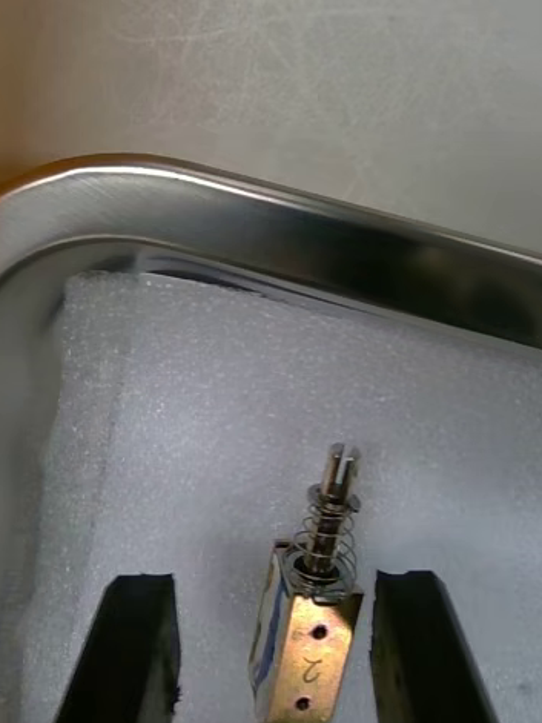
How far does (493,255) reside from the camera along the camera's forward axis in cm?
7.7

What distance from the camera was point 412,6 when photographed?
95 mm

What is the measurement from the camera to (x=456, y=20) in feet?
0.312

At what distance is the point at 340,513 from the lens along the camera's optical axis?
0.118 metres

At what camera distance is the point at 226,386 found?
116mm

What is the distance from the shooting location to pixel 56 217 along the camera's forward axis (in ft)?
0.269

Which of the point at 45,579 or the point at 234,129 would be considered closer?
the point at 234,129

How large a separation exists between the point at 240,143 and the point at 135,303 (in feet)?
0.115

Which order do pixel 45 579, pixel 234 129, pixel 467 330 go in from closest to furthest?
1. pixel 467 330
2. pixel 234 129
3. pixel 45 579

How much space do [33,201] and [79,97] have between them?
0.115ft

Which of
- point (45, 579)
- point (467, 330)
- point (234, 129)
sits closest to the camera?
point (467, 330)

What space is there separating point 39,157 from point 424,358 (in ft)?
0.264

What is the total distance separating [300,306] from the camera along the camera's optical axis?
0.110 meters

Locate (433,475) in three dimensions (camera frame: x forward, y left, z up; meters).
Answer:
(0.118, -0.031, -0.022)

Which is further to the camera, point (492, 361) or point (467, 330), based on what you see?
point (492, 361)

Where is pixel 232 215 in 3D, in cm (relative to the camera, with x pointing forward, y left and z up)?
(7.9, 0.5, 1.9)

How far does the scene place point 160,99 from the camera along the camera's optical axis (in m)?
0.104

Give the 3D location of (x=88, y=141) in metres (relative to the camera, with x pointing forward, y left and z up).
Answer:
(0.108, 0.034, 0.040)

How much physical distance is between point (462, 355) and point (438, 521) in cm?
3.4

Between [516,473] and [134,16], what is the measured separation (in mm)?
109

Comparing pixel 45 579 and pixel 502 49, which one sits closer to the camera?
pixel 502 49

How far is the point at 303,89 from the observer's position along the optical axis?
0.101 metres
